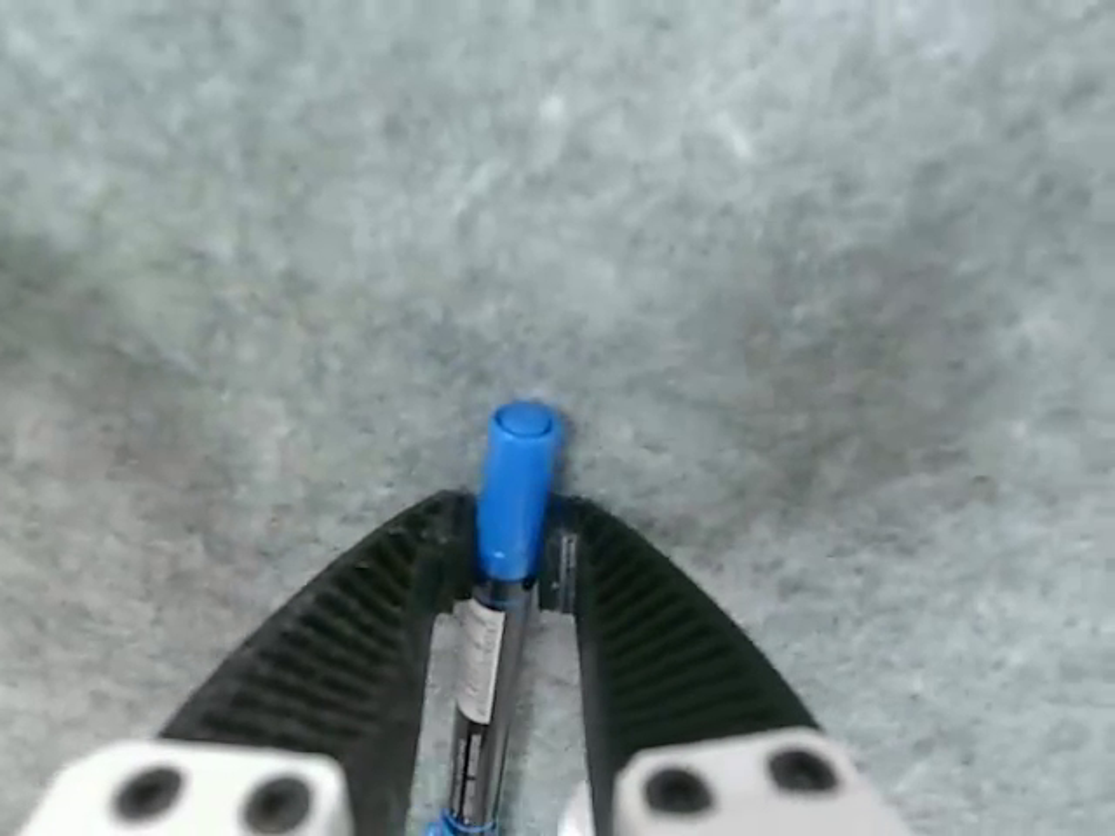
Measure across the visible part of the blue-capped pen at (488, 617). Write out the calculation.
Actual size ≈ 1.1 cm
Opposite edges: (460, 613), (527, 623)
Size in pixels = √((527 − 460)² + (623 − 613)²) = 68 px
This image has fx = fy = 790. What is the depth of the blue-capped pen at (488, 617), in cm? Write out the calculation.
Depth = focal length × actual size ÷ size in pixels = 790 × 1.1 ÷ 68 = 12.8 cm
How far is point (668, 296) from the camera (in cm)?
10.5
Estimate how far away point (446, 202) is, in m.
0.10
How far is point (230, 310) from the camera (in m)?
0.11
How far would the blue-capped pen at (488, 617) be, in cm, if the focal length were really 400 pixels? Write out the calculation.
Depth = focal length × actual size ÷ size in pixels = 400 × 1.1 ÷ 68 = 6.5 cm
